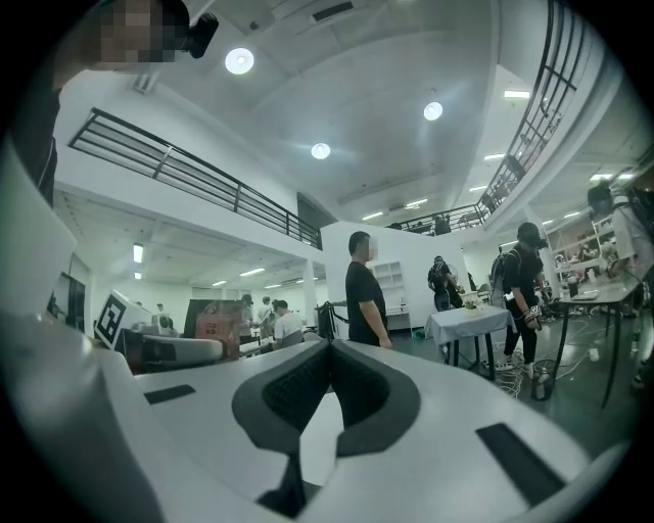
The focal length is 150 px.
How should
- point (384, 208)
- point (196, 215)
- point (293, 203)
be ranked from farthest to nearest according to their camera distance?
point (384, 208) > point (293, 203) > point (196, 215)

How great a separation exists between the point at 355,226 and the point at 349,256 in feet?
3.61

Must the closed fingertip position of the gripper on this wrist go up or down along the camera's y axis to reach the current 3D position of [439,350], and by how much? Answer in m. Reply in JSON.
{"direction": "down", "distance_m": 0.806}

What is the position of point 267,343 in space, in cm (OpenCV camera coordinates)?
(-104.0, 134.9, 237.9)

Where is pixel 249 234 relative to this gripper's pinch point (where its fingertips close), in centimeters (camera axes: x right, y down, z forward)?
(-162.5, -68.6, 289.1)

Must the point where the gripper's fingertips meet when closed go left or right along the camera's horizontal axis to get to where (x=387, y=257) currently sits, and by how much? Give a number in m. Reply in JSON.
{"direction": "right", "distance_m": 1.802}

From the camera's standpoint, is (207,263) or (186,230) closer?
(186,230)

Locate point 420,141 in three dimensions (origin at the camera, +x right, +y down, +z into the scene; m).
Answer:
(3.727, -4.988, 4.720)

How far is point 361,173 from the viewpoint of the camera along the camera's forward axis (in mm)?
6311

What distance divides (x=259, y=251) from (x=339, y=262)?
260.8 cm

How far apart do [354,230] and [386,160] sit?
12.379 ft

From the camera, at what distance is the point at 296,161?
5115mm

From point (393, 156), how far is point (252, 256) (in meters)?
6.82

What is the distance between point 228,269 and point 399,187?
8.86 meters

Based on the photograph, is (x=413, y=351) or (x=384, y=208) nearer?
(x=413, y=351)

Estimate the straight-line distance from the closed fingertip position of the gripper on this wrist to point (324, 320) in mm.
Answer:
3689

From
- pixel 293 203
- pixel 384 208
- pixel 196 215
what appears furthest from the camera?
pixel 384 208

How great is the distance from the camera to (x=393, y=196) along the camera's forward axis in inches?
323.92

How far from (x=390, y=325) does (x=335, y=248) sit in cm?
307.8

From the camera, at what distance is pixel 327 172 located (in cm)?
591.9

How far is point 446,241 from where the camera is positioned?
4119 millimetres

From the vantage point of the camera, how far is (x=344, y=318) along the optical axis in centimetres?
365.3

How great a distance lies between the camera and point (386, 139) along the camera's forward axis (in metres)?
4.76

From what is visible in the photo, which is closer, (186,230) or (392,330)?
(186,230)

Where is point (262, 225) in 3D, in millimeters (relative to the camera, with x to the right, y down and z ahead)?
(-1502, -900, 3310)

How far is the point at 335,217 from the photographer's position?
8.35 meters

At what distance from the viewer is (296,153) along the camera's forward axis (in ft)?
15.74
